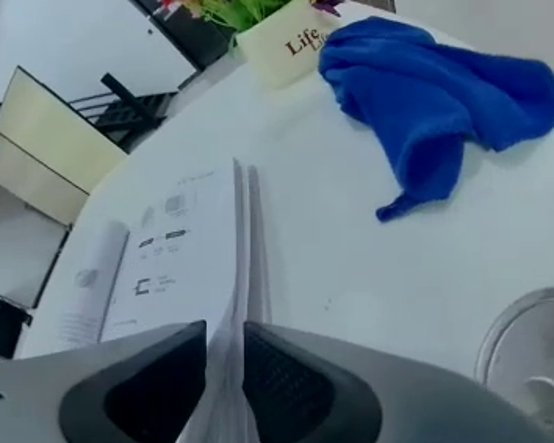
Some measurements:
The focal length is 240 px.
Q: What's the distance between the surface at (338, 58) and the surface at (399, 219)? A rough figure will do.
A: 0.14 meters
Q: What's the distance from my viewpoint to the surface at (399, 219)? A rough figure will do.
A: 0.12 meters
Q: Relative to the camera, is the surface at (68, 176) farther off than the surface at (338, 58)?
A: Yes
